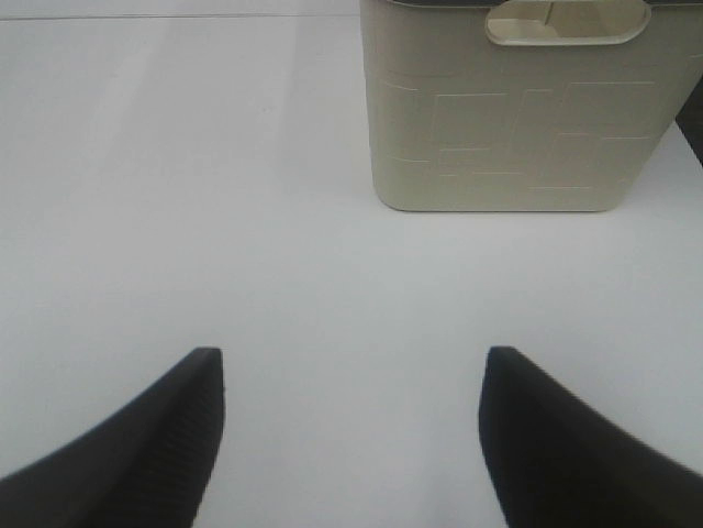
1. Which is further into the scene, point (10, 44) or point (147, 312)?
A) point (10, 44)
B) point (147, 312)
A
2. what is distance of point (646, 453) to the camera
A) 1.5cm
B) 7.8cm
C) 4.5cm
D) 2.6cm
B
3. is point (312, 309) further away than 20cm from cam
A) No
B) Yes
B
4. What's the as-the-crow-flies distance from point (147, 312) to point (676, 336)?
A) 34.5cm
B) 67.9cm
A
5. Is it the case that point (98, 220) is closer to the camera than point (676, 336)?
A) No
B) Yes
A
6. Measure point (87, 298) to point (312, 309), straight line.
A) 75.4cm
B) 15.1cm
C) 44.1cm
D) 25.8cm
B
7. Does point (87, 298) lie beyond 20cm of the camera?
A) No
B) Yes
B
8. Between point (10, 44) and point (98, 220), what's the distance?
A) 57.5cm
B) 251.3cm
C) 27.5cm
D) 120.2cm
C
